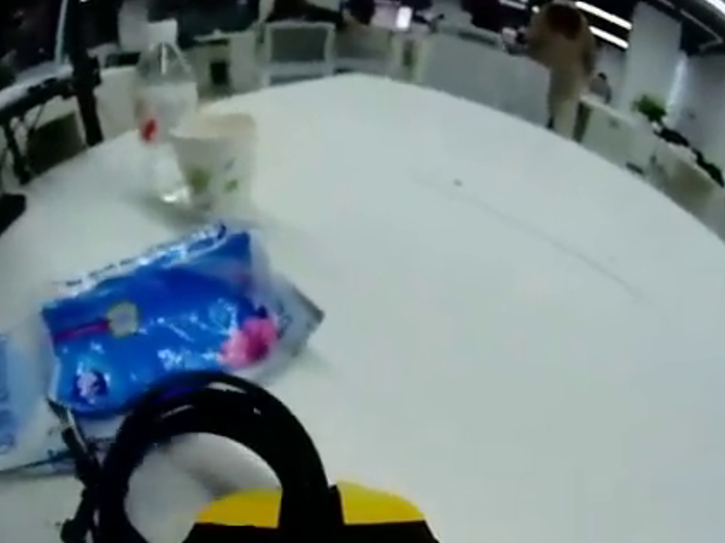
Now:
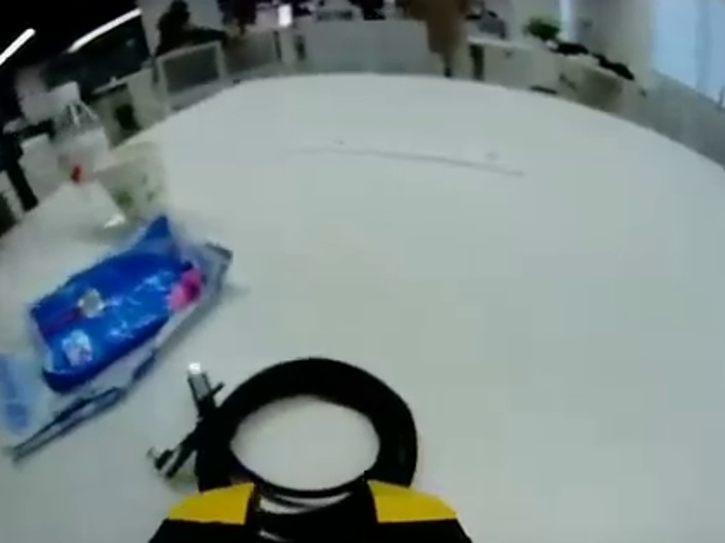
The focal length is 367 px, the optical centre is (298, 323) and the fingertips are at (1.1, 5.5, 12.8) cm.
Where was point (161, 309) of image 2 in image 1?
[214, 358]
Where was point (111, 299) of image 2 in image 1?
[150, 321]
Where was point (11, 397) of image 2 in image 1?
[2, 401]
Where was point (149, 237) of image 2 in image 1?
[219, 252]
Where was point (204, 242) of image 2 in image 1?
[290, 288]
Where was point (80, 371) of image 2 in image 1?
[90, 409]
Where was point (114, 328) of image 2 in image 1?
[146, 365]
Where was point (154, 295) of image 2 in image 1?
[208, 336]
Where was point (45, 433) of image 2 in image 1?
[34, 468]
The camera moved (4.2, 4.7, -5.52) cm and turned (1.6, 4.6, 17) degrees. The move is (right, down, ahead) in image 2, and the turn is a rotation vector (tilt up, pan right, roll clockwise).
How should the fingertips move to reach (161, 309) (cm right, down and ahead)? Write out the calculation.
Match in image 1: (214, 358)
Lens distortion: small
Corrected for the turn = (214, 358) rotated by (-1.6, -4.6, -17) degrees = (198, 397)
Parallax in y = 397 - 309 = 88 px
Pixels from centre = 397 - 323 = 74 px
Depth = (focal length × move down - pixels from centre × move ahead) / parallax = (367 × 4.7 - 74 × (-5.52)) / 88 = (1724.9 - (-408.48)) / 88 = 2133.38 / 88 = 24.2 cm
Right of the camera ≈ -9.5 cm
Down from the camera ≈ -1.0 cm
Offset = (right, down, depth) - fingertips = (-9.5, -1.0, 24.2) - (1.1, 5.5, 12.8) = (-10.6, -6.5, 11.4) cm
Between the fingers? no
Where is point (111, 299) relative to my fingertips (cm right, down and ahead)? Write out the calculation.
Match in image 1: (150, 321)
Lens distortion: noticeable, but triangulation still works here
Corrected for the turn = (150, 321) rotated by (-1.6, -4.6, -17) degrees = (122, 381)
Parallax in y = 381 - 299 = 82 px
Pixels from centre = 381 - 323 = 58 px
Depth = (focal length × move down - pixels from centre × move ahead) / parallax = (367 × 4.7 - 58 × (-5.52)) / 82 = (1724.9 - (-320.16)) / 82 = 2045.06 / 82 = 24.9 cm
Right of the camera ≈ -14.0 cm
Down from the camera ≈ -1.8 cm
Offset = (right, down, depth) - fingertips = (-14.0, -1.8, 24.9) - (1.1, 5.5, 12.8) = (-15.1, -7.3, 12.1) cm
Between the fingers? no
